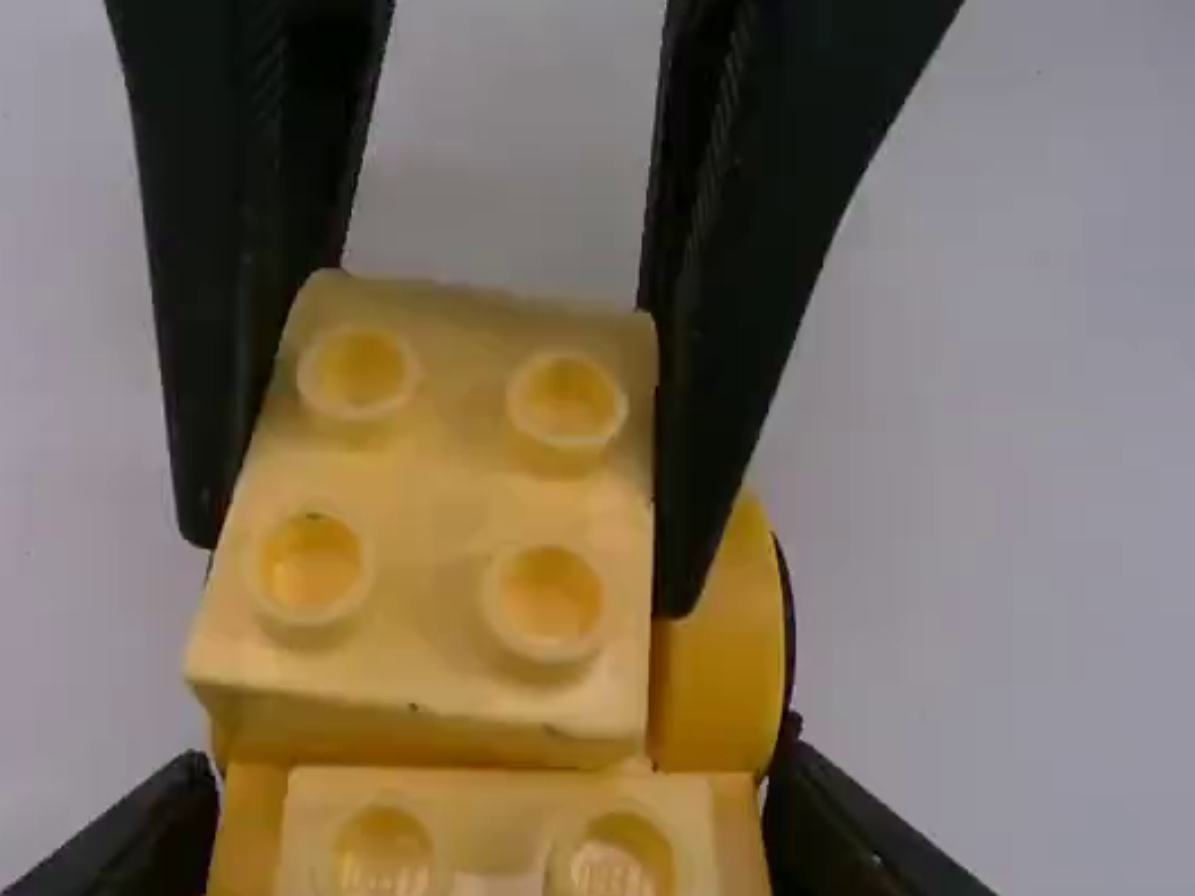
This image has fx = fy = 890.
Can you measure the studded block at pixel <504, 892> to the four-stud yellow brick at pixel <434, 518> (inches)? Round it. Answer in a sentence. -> The distance separating the studded block at pixel <504, 892> and the four-stud yellow brick at pixel <434, 518> is roughly 1 in.
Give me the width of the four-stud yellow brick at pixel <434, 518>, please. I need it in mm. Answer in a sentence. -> The four-stud yellow brick at pixel <434, 518> has a width of 32 mm.
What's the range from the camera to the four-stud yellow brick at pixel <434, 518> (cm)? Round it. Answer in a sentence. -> The range from the camera to the four-stud yellow brick at pixel <434, 518> is 7 cm.
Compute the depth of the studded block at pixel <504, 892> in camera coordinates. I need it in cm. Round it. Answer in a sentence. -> The estimated depth of the studded block at pixel <504, 892> from the camera is 6 cm.
